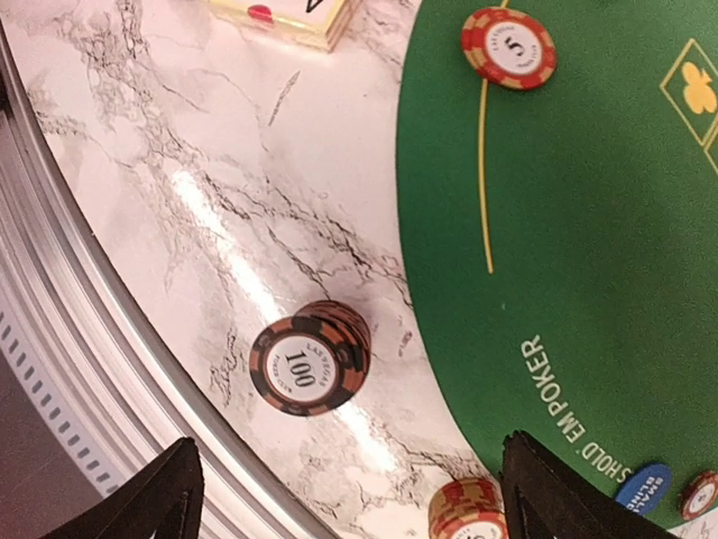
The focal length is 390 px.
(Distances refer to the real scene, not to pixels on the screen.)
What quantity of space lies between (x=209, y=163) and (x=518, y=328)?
0.162m

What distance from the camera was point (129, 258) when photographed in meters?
0.175

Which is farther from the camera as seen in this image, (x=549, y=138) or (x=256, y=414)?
(x=256, y=414)

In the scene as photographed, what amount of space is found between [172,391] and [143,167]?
0.116 metres

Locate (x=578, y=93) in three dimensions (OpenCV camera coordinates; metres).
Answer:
(0.109, -0.083, 0.150)

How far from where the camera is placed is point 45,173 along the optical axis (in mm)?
174

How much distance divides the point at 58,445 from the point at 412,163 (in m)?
0.288

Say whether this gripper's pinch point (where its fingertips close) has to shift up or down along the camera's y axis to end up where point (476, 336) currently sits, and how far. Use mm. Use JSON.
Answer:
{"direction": "up", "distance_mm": 20}

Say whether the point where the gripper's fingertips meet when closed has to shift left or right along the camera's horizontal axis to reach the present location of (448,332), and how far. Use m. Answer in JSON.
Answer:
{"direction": "right", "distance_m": 0.043}

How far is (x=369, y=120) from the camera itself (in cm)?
16.0

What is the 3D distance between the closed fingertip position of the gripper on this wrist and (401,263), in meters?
0.093

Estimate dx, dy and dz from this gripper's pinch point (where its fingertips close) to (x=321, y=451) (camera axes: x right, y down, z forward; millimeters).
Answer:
(-16, 42, 88)

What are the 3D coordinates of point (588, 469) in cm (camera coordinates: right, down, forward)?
(13.7, 11.7, 17.2)

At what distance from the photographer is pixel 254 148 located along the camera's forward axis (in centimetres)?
16.5

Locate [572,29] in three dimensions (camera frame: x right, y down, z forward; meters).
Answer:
(0.111, -0.118, 0.146)

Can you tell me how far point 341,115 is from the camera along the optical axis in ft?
0.528

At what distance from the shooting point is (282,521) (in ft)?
0.627

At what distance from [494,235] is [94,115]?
0.213m

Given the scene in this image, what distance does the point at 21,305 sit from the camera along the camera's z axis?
18.5cm

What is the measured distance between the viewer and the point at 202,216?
0.559 ft

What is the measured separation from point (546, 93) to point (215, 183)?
0.160m

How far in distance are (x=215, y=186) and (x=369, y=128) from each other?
7.4 centimetres

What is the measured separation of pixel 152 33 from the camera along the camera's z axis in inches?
6.32

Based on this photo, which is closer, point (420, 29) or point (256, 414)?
point (420, 29)
